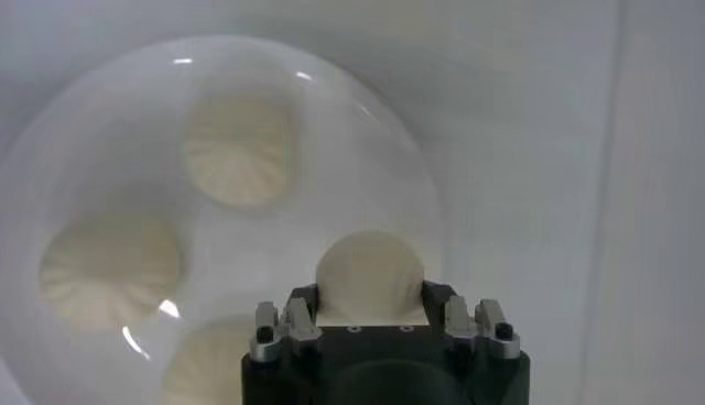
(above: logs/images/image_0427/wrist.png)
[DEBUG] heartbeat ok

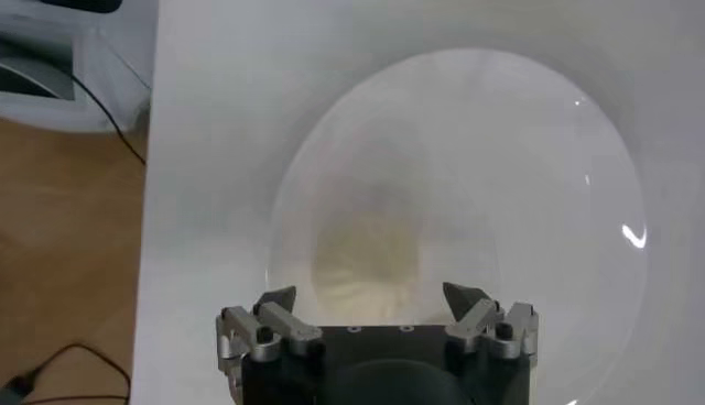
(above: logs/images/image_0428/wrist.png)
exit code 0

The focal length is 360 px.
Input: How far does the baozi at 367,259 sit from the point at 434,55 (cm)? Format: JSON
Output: {"estimate_cm": 15.9}
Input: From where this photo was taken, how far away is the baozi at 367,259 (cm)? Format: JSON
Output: {"estimate_cm": 28.1}
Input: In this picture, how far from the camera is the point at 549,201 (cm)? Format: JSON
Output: {"estimate_cm": 30.5}
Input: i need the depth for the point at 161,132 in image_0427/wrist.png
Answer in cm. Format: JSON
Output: {"estimate_cm": 25.5}
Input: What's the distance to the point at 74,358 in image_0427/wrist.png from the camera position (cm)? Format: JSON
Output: {"estimate_cm": 25.0}
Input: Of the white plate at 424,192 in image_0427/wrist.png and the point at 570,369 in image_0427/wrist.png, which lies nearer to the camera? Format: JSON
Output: {"estimate": "white plate at 424,192 in image_0427/wrist.png"}
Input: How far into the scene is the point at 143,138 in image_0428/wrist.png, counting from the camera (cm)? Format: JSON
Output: {"estimate_cm": 87.2}
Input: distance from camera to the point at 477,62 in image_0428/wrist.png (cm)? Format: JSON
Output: {"estimate_cm": 26.6}
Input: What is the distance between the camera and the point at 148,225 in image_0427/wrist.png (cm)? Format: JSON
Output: {"estimate_cm": 25.9}
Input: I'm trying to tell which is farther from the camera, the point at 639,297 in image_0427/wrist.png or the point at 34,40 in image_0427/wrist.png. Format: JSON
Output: {"estimate": "point at 639,297 in image_0427/wrist.png"}
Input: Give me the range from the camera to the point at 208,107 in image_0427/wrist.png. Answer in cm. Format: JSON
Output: {"estimate_cm": 26.0}
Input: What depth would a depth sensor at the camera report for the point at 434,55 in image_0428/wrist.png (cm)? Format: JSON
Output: {"estimate_cm": 26.3}
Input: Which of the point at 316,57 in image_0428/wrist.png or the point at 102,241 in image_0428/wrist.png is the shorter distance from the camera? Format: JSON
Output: {"estimate": "point at 316,57 in image_0428/wrist.png"}
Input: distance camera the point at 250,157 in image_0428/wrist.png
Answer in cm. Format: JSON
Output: {"estimate_cm": 26.5}
